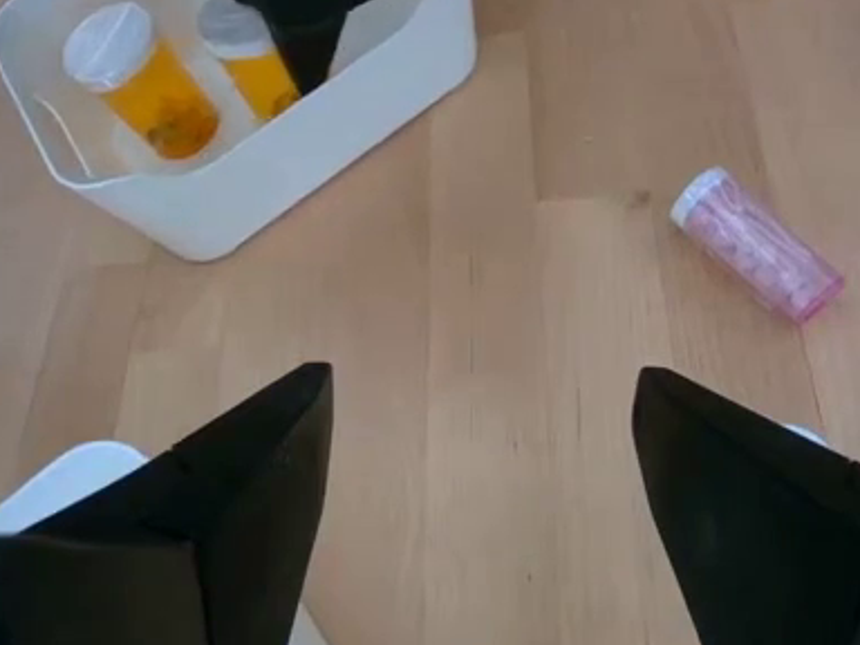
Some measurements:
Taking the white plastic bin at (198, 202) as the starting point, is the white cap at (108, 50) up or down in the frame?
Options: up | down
up
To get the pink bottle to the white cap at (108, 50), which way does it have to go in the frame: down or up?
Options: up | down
up
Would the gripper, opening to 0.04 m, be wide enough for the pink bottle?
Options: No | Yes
Yes
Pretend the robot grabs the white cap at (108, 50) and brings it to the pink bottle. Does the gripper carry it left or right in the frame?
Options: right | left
right
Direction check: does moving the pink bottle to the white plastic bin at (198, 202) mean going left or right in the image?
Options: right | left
left
